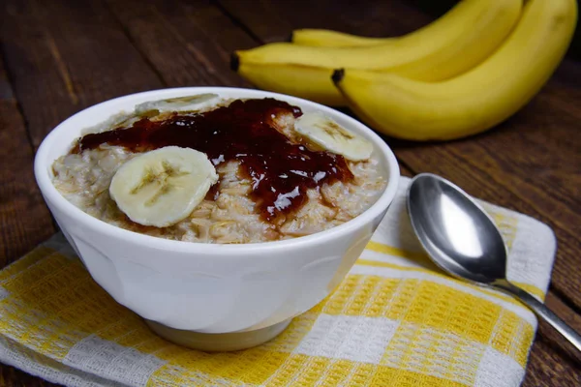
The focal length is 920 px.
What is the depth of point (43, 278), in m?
0.33
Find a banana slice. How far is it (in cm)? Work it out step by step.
Location: (163, 185)
Endpoints: (113, 199), (214, 168)
Size in the image = sqrt((214 - 113)^2 + (199 - 168)^2) = 106 px
True size: about 3.2 cm
Distance from the camera = focal length * true size / size in the image = 920 * 3.2 / 106 = 27.8 cm
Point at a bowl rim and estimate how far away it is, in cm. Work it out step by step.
Location: (199, 246)
Endpoints: (37, 176), (397, 188)
Size in the image = sqrt((397 - 37)^2 + (188 - 176)^2) = 360 px
True size: about 10.8 cm
Distance from the camera = focal length * true size / size in the image = 920 * 10.8 / 360 = 27.6 cm
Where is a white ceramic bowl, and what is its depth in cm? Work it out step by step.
Location: (209, 267)
Endpoints: (58, 223), (351, 264)
Size in the image = sqrt((351 - 58)^2 + (264 - 223)^2) = 296 px
True size: about 8.9 cm
Distance from the camera = focal length * true size / size in the image = 920 * 8.9 / 296 = 27.7 cm
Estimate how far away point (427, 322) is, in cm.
32.6
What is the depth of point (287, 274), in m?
0.27
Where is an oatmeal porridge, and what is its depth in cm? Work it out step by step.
Location: (221, 170)
Endpoints: (52, 167), (383, 179)
Size in the image = sqrt((383 - 52)^2 + (179 - 167)^2) = 331 px
True size: about 10.6 cm
Distance from the camera = focal length * true size / size in the image = 920 * 10.6 / 331 = 29.5 cm
